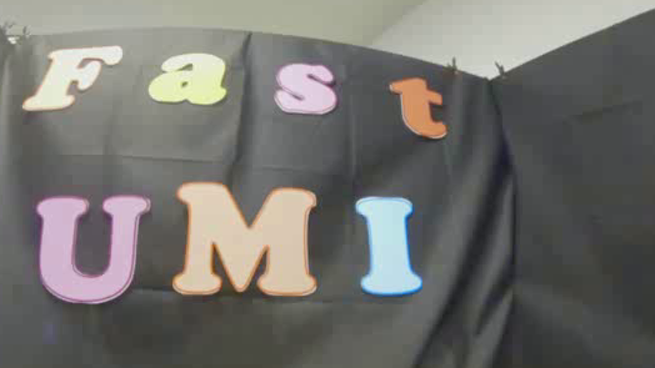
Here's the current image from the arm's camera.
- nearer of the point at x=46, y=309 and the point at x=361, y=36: The point at x=46, y=309
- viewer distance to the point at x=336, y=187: 1.26 m
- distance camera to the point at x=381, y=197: 1.29 m
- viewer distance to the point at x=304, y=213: 1.19 m
